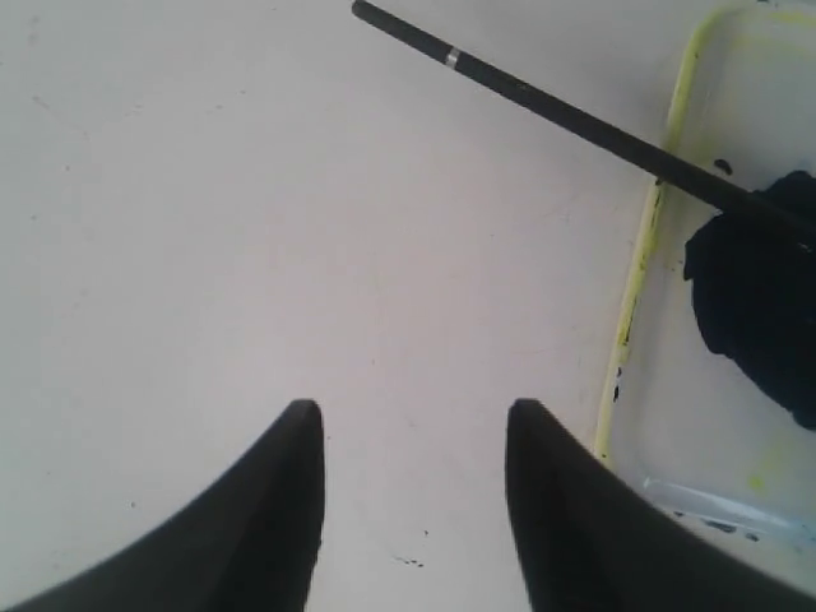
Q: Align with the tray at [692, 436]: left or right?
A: right
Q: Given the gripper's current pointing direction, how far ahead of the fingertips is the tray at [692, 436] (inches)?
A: 6.3
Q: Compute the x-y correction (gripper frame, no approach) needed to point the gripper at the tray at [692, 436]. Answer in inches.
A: right: 5.4 and down: 4.3
